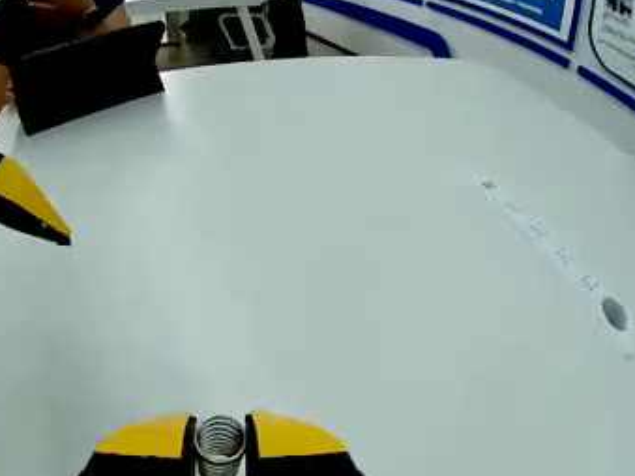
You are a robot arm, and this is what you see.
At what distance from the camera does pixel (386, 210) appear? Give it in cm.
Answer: 37.6 centimeters
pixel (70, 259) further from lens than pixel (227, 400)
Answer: yes
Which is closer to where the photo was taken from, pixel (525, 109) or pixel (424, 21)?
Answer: pixel (525, 109)
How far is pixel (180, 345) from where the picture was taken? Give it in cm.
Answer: 23.7 centimeters
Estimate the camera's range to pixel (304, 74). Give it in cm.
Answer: 66.8 centimeters
